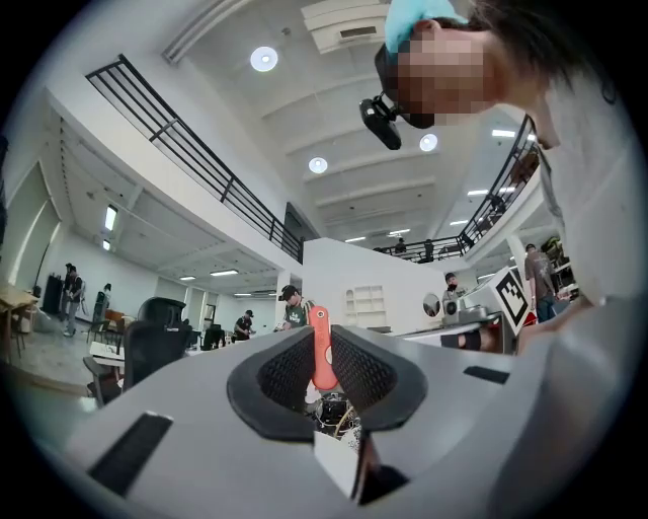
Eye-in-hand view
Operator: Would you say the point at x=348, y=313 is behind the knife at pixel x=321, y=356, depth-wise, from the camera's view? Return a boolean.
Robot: True
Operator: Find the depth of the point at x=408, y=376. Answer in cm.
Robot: 4.8
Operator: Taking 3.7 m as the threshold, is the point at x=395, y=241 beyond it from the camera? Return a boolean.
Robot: True
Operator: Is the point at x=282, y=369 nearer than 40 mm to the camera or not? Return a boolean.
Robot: False
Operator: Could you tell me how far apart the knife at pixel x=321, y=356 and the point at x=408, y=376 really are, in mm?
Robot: 70
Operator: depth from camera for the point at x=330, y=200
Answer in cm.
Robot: 534.8
